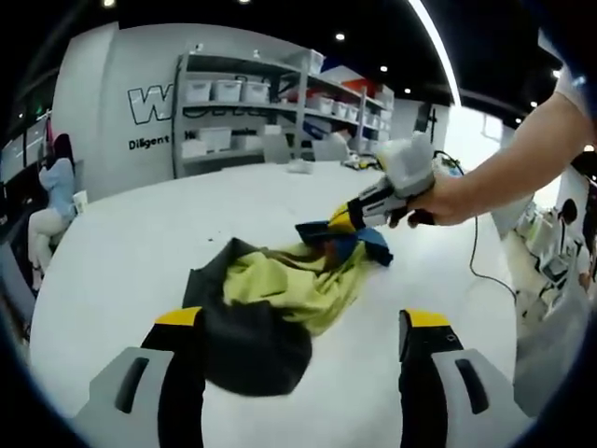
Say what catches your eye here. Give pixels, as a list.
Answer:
- white table [121, 252]

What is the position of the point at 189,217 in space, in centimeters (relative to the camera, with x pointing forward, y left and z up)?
(44.9, 28.8, 1.5)

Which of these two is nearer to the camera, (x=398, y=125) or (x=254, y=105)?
(x=254, y=105)

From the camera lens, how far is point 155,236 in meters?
0.349

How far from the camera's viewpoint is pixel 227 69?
1.795 m

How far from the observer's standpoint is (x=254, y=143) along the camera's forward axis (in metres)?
2.144

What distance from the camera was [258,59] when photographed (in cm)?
162.1

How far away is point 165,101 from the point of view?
1.583 metres

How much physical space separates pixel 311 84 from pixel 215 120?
1630 millimetres

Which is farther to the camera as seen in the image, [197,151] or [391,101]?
[391,101]

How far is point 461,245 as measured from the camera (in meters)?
0.421

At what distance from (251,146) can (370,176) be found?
1.587 metres

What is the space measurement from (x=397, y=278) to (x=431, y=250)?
0.555ft

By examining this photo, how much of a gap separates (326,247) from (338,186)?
54.9 centimetres

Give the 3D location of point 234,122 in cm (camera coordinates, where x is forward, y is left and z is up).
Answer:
(235.0, 92.8, 137.2)

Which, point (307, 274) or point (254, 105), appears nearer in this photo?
point (307, 274)

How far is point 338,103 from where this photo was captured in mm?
2728

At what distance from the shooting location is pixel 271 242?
0.384m
